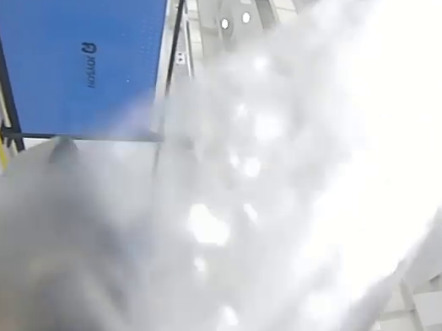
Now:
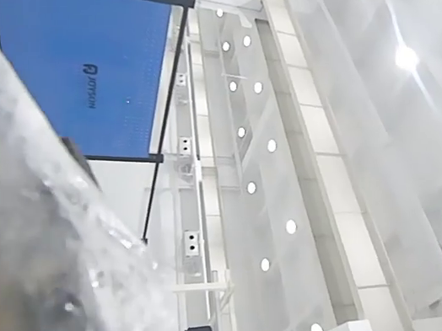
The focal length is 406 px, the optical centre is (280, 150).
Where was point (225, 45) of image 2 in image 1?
[224, 23]
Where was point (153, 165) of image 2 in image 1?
[154, 144]
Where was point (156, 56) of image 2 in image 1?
[155, 34]
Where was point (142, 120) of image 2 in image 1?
[143, 100]
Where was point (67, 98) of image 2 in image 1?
[66, 78]
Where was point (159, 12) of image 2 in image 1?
out of view
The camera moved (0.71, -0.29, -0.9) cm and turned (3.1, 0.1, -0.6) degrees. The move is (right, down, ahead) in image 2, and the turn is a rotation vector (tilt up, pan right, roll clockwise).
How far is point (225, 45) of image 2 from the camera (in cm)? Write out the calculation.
In image 1: (224, 23)
Lens distortion: small
With the camera's turn undone = (224, 23) rotated by (-3.1, -0.1, 0.6) degrees = (225, 46)
Shift in y = 46 - 45 = 1 px, too small to triangulate
Estimated depth ~ 830.7 cm
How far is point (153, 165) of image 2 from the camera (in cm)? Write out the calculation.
In image 1: (154, 144)
Lens distortion: small
With the camera's turn undone = (154, 144) rotated by (-3.1, -0.1, 0.6) degrees = (153, 165)
Shift in x = 153 - 153 = 0 px, too small to triangulate
Estimated depth ~ 343.0 cm
